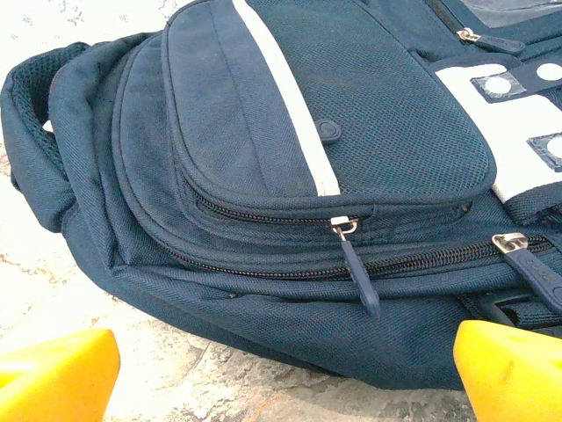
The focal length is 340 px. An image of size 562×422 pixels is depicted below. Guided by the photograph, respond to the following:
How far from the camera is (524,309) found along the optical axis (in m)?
0.137

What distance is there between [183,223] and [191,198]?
0.012m

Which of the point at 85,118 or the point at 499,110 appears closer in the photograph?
the point at 85,118

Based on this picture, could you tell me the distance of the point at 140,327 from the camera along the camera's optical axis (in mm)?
167

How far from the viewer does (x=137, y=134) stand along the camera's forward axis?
17.7 centimetres

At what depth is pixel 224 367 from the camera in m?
0.153

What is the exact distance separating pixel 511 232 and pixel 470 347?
0.096 metres

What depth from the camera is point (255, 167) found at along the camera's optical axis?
152 millimetres

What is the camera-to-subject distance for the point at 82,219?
0.170 metres

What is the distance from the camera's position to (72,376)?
0.248 feet

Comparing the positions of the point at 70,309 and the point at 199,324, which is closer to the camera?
the point at 199,324

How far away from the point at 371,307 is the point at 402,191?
0.170ft

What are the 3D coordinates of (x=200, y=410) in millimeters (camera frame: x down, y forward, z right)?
(83, 142, -34)

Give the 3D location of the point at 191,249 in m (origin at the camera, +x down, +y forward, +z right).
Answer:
(0.016, 0.144, -0.038)

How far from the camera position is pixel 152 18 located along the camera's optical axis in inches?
15.67

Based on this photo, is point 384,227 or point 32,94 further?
point 32,94

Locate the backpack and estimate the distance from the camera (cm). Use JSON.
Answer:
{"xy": [290, 175], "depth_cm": 14.7}

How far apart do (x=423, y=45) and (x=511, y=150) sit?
0.109 metres
